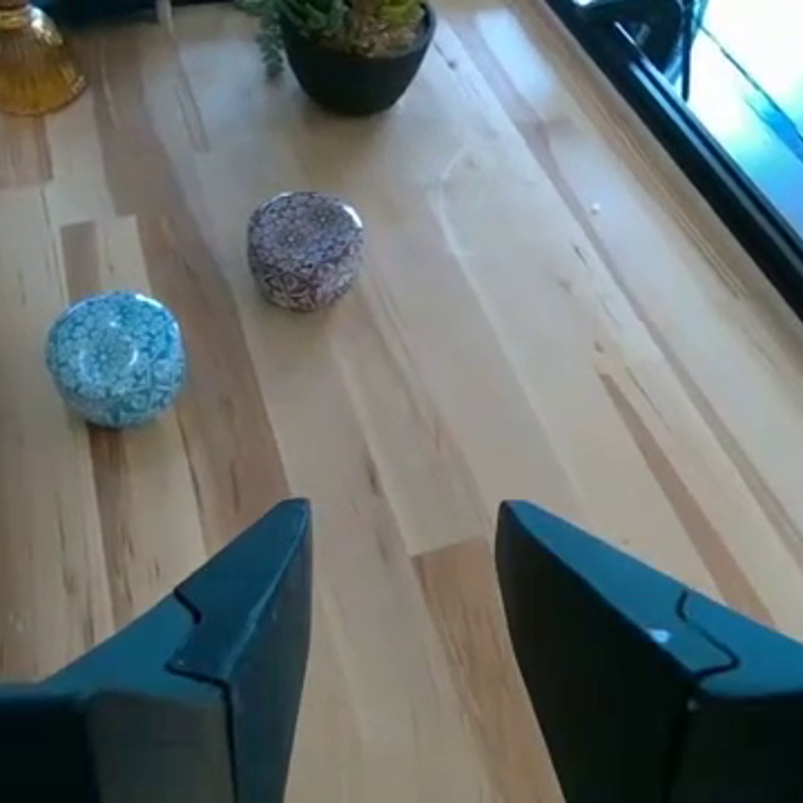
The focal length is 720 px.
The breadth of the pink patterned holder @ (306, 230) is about 6.0cm.
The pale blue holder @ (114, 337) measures 6.1cm across.
